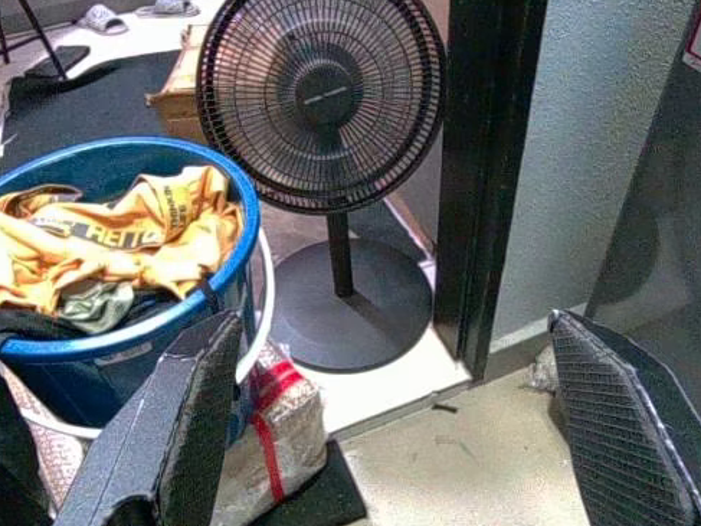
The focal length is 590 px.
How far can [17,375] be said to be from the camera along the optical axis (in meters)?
0.45

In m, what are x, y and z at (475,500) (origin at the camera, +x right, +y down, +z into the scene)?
(0.180, 0.344, 0.860)

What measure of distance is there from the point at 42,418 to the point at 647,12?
2.303 ft

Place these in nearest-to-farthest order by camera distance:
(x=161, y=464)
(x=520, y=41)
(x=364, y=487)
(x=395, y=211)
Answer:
(x=161, y=464) → (x=520, y=41) → (x=364, y=487) → (x=395, y=211)

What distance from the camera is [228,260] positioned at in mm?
486

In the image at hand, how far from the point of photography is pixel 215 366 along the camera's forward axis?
0.305 feet

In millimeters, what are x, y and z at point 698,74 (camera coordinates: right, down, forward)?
(302, -164, 524)

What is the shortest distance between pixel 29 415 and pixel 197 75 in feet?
1.44

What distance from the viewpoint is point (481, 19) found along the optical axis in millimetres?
622

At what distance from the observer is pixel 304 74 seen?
73.7 cm

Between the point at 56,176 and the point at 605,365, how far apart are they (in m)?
0.64

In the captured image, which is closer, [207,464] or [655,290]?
[207,464]

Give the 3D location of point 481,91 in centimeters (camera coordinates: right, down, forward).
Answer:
(14.5, -19.0, 65.7)

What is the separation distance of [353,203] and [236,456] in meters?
0.37

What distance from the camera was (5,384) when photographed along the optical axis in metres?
0.43

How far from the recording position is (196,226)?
55.4cm

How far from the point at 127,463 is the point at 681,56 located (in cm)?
62.1

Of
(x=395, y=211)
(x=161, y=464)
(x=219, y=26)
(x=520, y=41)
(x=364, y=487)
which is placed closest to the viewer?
(x=161, y=464)

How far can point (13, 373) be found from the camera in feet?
1.48

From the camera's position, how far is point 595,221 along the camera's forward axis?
82.0cm

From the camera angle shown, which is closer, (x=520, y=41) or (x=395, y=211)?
(x=520, y=41)

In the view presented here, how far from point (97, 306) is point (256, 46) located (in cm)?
39.1

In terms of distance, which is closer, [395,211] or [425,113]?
[425,113]
